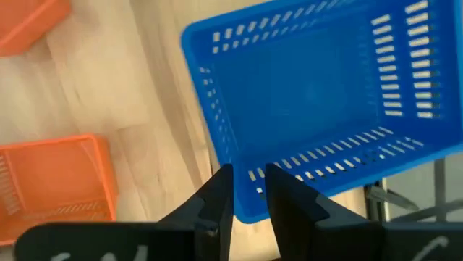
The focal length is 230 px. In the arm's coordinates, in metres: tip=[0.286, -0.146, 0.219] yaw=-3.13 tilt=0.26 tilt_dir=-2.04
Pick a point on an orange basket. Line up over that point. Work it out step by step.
Orange basket: at (58, 188)
Going straight down, the gripper lands at: (218, 123)
Offset right in the picture ≈ -0.220 m
Offset up in the picture ≈ -0.087 m
Picture right, in the arm's axes = (cos(yaw), sin(yaw)) = (cos(-3.13), sin(-3.13)) = (-1.000, -0.012)
Picture up, in the arm's axes = (-sin(yaw), cos(yaw)) = (0.012, -1.000)
Move = offset right × picture right + offset up × picture up = -0.220 × (-1.000, -0.012) + (-0.087) × (0.012, -1.000) = (0.219, 0.090) m
New position = tip + move = (0.286, -0.146) + (0.219, 0.090) = (0.505, -0.056) m
Length of the move = √(0.219² + 0.090²) = 0.237 m
Lined up before the move (within 0.02 m)? 0.237 ≥ 0.02, so no
